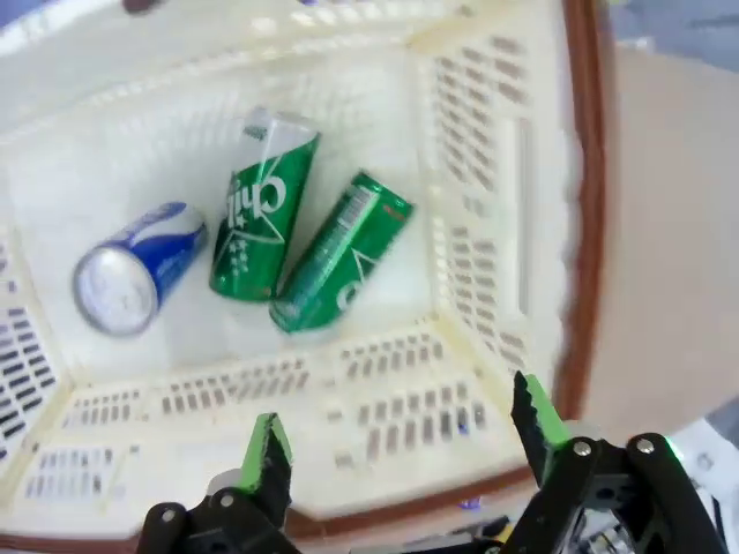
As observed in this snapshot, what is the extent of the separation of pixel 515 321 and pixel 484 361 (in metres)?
0.062

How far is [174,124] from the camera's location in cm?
27.6

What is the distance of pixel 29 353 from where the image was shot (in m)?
0.274

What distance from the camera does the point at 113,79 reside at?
0.620 feet

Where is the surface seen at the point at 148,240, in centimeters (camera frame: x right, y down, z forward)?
(-12.0, -2.4, 20.6)

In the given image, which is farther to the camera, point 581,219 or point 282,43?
point 282,43

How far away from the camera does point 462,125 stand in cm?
23.9

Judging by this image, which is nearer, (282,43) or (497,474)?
(497,474)

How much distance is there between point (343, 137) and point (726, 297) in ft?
1.978

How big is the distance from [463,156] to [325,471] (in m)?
0.205

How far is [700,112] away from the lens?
0.350 m

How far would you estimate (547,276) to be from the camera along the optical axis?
0.592ft

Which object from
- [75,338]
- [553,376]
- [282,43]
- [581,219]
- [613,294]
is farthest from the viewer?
[613,294]

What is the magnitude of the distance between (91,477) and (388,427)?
20.7 cm

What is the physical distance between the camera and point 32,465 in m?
0.223

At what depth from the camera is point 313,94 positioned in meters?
0.288

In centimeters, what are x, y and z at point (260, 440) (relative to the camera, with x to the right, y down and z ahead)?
(-3.2, 4.6, 11.5)

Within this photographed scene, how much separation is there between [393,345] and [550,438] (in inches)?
9.59

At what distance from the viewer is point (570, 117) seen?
134 millimetres

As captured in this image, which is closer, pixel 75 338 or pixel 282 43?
pixel 282 43

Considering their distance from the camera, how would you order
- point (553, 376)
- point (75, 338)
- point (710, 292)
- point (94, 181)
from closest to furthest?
point (553, 376) → point (94, 181) → point (75, 338) → point (710, 292)

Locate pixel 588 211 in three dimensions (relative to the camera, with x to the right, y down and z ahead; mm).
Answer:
(83, -27, 142)

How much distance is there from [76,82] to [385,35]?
19.3cm
